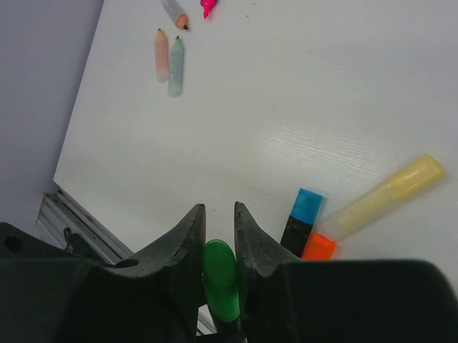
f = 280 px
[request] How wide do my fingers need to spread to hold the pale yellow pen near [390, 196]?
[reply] about 2.7 centimetres
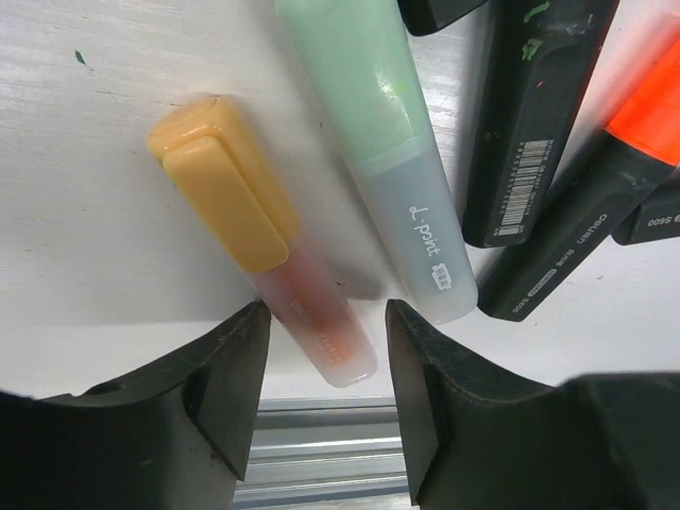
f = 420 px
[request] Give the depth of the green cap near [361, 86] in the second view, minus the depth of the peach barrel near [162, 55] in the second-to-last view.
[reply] -38.8 centimetres
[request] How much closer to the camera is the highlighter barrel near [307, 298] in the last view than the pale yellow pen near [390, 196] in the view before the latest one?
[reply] 11.9 centimetres
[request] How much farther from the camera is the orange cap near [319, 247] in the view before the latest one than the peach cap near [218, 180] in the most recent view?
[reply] 18.6 centimetres
